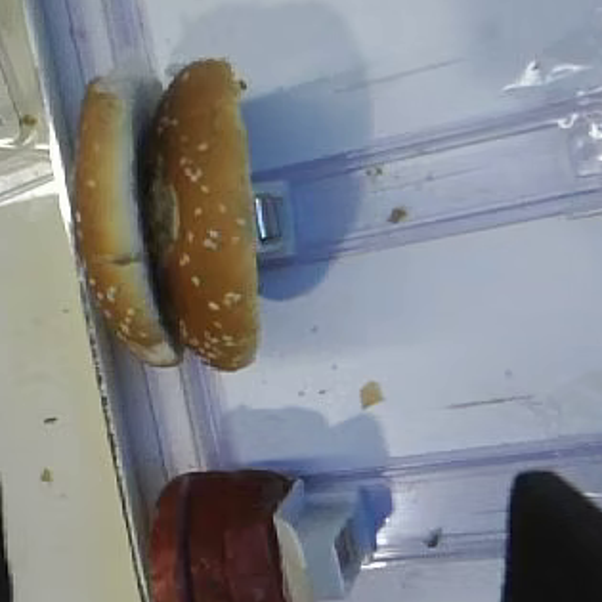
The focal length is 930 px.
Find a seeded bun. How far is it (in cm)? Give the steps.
Pixel: (203, 236)
Endpoints: (189, 65), (215, 366)
Size in the image = √((215 - 189)² + (366 - 65)²) = 302 px
Physical size ≈ 8.6 cm
Distance from the camera = focal length × physical size / size in the image = 930 × 8.6 / 302 = 26.5 cm
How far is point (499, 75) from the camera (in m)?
0.300
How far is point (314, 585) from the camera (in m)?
0.285
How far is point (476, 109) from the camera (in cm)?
30.3
